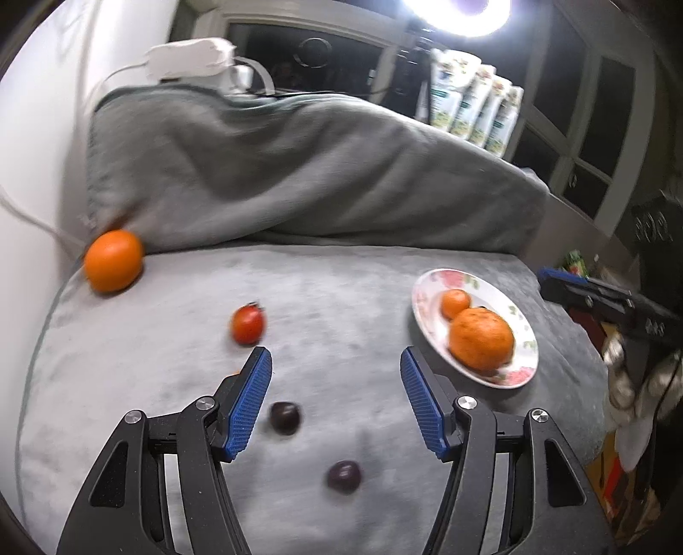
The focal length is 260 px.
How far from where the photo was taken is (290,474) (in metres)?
0.142

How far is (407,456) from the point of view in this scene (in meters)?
0.165

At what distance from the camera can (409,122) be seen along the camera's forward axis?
0.964 ft

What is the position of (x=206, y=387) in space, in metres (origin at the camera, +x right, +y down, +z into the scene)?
(-0.102, 0.081, 0.176)

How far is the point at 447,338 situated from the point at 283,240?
24.4 cm

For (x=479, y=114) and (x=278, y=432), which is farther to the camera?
(x=479, y=114)

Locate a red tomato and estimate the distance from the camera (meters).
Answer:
[248,325], 0.210 meters

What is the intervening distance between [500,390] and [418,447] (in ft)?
0.409

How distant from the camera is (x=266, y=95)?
22.6cm

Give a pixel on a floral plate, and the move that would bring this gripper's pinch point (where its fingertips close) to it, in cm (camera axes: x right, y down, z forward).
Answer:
[427,290], offset (10.7, -2.6, 16.6)

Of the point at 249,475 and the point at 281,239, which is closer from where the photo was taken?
the point at 249,475

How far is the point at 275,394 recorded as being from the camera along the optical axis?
0.190 m

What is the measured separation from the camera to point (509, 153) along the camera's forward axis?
1.176 metres

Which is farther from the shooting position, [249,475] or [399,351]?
[399,351]

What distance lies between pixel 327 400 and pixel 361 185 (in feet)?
0.839

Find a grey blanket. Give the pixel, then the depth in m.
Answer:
(299,171), 0.297 m

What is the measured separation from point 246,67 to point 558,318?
650mm

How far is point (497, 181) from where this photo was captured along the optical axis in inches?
14.94

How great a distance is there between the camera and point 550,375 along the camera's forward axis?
249 mm

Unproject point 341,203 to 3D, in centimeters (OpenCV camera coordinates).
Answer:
(0.7, -10.5, 33.3)
